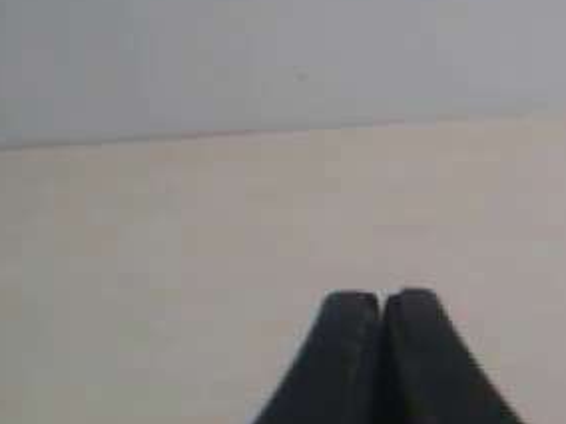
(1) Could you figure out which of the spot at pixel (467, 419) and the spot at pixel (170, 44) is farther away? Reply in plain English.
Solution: Farther: the spot at pixel (170, 44)
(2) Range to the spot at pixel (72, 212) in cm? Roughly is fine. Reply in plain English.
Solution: Maybe 64 cm.
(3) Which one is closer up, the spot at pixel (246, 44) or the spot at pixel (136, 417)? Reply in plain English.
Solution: That would be the spot at pixel (136, 417).
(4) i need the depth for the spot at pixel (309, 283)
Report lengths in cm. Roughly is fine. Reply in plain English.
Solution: I'd say 55 cm.
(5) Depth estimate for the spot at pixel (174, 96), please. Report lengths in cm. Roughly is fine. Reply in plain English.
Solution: Looks like 76 cm.
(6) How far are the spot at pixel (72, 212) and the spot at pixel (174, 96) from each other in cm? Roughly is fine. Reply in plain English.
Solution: That's roughly 15 cm.
